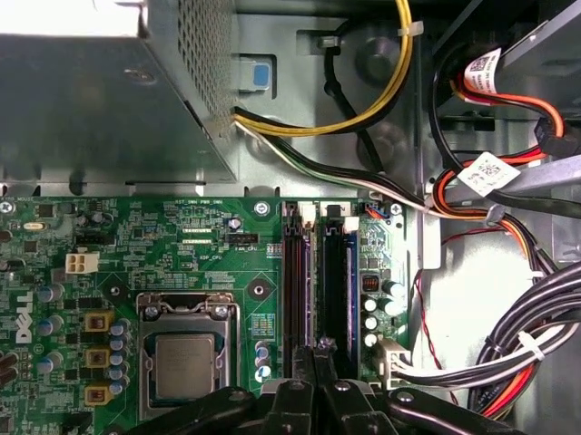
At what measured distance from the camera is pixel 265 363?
7.54 inches

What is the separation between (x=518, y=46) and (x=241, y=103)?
0.134 meters

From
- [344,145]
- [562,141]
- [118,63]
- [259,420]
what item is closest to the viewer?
[118,63]

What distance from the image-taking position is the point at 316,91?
210 millimetres

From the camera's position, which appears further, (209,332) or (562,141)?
(209,332)

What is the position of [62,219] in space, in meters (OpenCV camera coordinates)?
(-0.120, -0.001, 0.189)

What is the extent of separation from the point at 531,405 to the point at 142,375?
0.226 meters

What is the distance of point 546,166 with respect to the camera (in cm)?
11.2

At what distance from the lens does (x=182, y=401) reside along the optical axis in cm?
18.3

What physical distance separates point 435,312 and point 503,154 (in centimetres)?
10.1

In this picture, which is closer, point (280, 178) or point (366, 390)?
point (366, 390)

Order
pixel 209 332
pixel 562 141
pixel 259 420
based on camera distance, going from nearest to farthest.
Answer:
pixel 259 420, pixel 562 141, pixel 209 332

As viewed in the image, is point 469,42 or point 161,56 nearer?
point 161,56

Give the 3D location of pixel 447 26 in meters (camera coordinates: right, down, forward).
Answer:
(0.092, -0.114, 0.208)

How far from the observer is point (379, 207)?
0.195 meters

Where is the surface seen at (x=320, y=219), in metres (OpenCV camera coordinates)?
(0.016, -0.001, 0.193)

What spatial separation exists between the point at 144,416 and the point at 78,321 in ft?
0.197

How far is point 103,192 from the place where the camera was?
197 millimetres

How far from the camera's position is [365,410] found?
0.084 m

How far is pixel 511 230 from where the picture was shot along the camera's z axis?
176 mm

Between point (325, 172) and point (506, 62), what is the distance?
9.2cm

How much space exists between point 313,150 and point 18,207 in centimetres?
16.2

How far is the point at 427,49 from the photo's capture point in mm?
208
